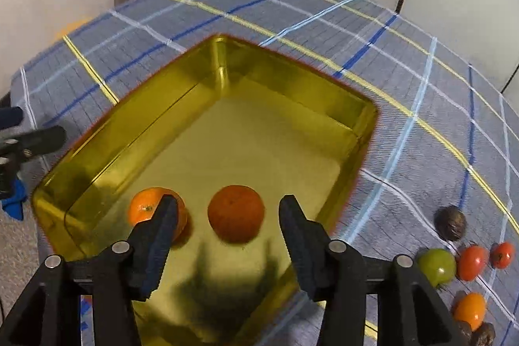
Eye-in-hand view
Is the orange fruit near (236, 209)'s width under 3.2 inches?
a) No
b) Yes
b) Yes

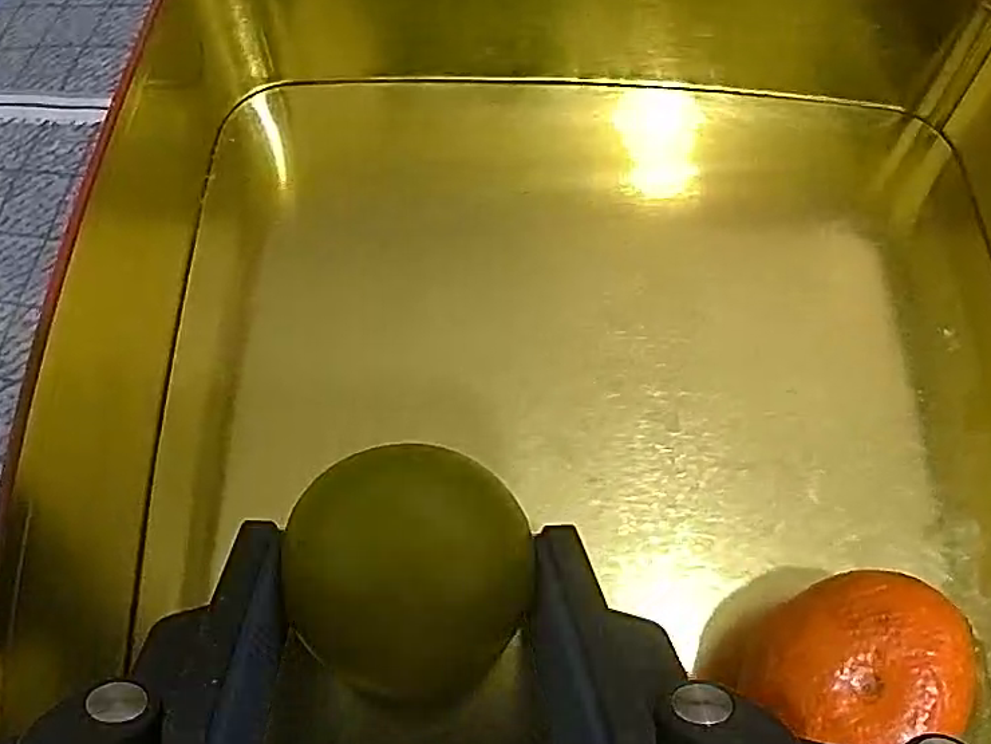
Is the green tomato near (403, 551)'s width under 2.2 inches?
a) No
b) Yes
b) Yes

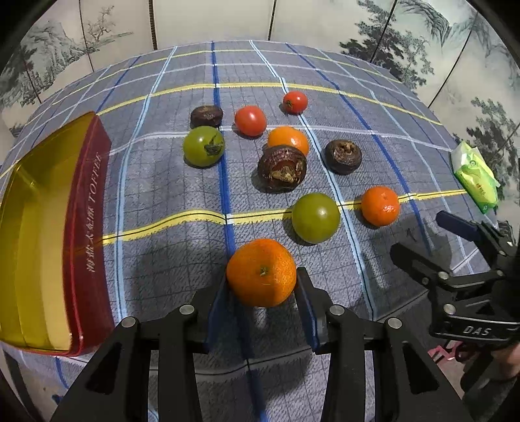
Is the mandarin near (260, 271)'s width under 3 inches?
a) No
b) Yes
b) Yes

